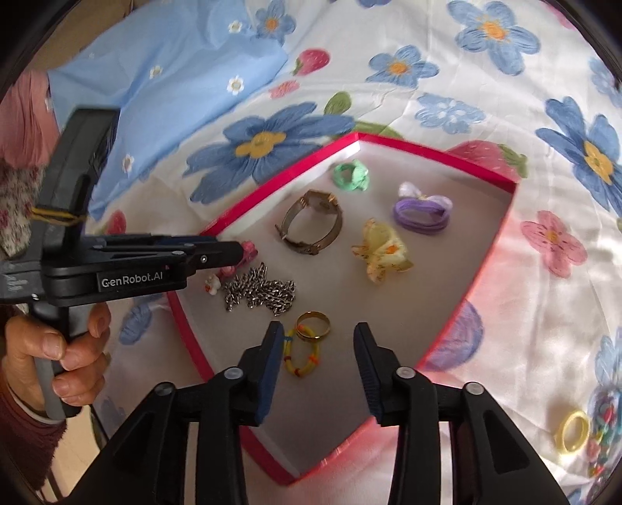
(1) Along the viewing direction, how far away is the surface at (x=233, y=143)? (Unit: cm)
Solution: ~36.4 cm
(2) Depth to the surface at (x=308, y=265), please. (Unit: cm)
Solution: ~19.1 cm
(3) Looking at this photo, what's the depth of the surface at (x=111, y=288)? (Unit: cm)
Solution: ~7.9 cm
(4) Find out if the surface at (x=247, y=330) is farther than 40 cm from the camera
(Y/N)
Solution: N
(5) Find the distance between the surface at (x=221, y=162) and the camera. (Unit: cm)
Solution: ~33.4 cm
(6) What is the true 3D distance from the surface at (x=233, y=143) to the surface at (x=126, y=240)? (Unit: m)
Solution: ~0.296 m
